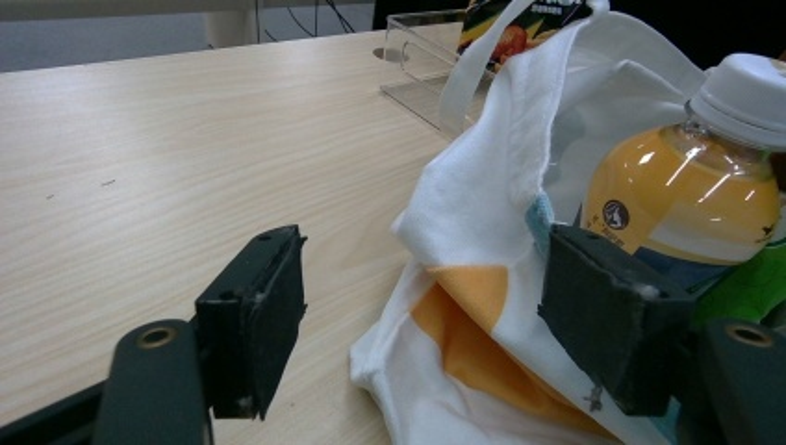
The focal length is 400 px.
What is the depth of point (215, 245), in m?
0.254
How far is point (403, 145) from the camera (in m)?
0.375
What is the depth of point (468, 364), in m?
0.203
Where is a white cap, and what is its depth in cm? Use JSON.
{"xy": [738, 102], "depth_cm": 12.0}
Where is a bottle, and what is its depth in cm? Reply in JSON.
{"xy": [683, 203], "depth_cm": 13.3}
